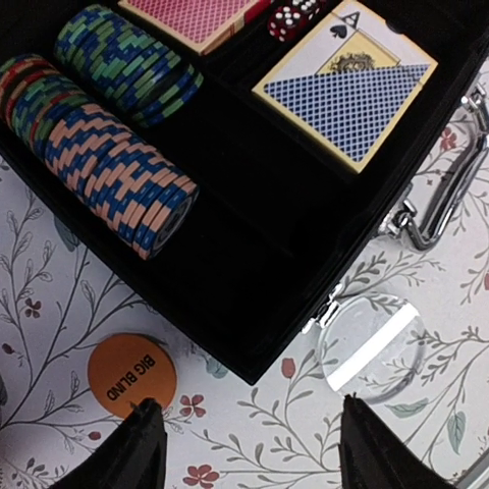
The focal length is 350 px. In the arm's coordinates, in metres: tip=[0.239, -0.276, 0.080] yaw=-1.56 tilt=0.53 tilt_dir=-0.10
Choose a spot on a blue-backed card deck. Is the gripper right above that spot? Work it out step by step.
Blue-backed card deck: pixel (346, 84)
Where the gripper would land: (246, 374)
Gap right in the image ≈ 0.050 m
Gap up in the image ≈ 0.132 m
Image right, in the arm's axes = (cos(yaw), sin(yaw)) = (cos(-1.56), sin(-1.56)) = (0.011, -1.000)
Image up, in the arm's axes = (-sin(yaw), cos(yaw)) = (1.000, 0.011)
Move = gap right × image right + gap up × image up = 0.050 × (0.011, -1.000) + 0.132 × (1.000, 0.011) = (0.133, -0.049) m
Target = tip + move = (0.239, -0.276) + (0.133, -0.049) = (0.372, -0.325) m
Distance to move = √(0.133² + (-0.049)²) = 0.142 m
Lined up (within 0.02 m)? 0.142 ≥ 0.02, so no
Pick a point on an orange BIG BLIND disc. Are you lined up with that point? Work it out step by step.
Orange BIG BLIND disc: pixel (130, 371)
Where the gripper would land: (246, 374)
Gap right in the image ≈ -0.059 m
Gap up in the image ≈ -0.010 m
Image right, in the arm's axes = (cos(yaw), sin(yaw)) = (cos(-1.56), sin(-1.56)) = (0.011, -1.000)
Image up, in the arm's axes = (-sin(yaw), cos(yaw)) = (1.000, 0.011)
Move = gap right × image right + gap up × image up = -0.059 × (0.011, -1.000) + (-0.010) × (1.000, 0.011) = (-0.011, 0.059) m
Target = tip + move = (0.239, -0.276) + (-0.011, 0.059) = (0.228, -0.217) m
Distance to move = √((-0.011)² + 0.059²) = 0.060 m
Lined up (within 0.02 m)? 0.060 ≥ 0.02, so no
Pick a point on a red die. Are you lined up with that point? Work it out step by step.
Red die: pixel (287, 19)
Where the gripper would land: (246, 374)
Gap right in the image ≈ 0.023 m
Gap up in the image ≈ 0.175 m
Image right, in the arm's axes = (cos(yaw), sin(yaw)) = (cos(-1.56), sin(-1.56)) = (0.011, -1.000)
Image up, in the arm's axes = (-sin(yaw), cos(yaw)) = (1.000, 0.011)
Move = gap right × image right + gap up × image up = 0.023 × (0.011, -1.000) + 0.175 × (1.000, 0.011) = (0.175, -0.021) m
Target = tip + move = (0.239, -0.276) + (0.175, -0.021) = (0.414, -0.297) m
Distance to move = √(0.175² + (-0.021)²) = 0.176 m
Lined up (within 0.02 m)? 0.176 ≥ 0.02, so no
